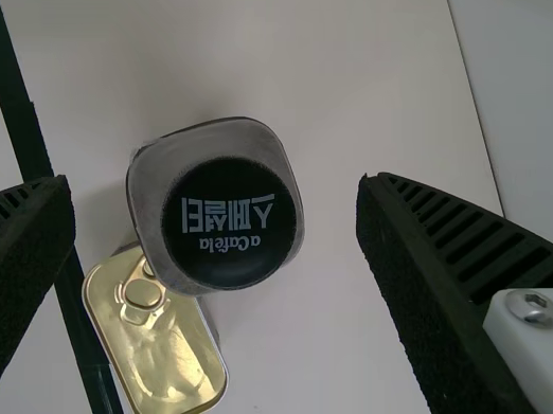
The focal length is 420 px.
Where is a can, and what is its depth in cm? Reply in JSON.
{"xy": [154, 331], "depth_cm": 23.2}
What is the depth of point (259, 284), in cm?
28.6
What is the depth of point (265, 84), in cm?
28.9
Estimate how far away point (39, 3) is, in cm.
26.9
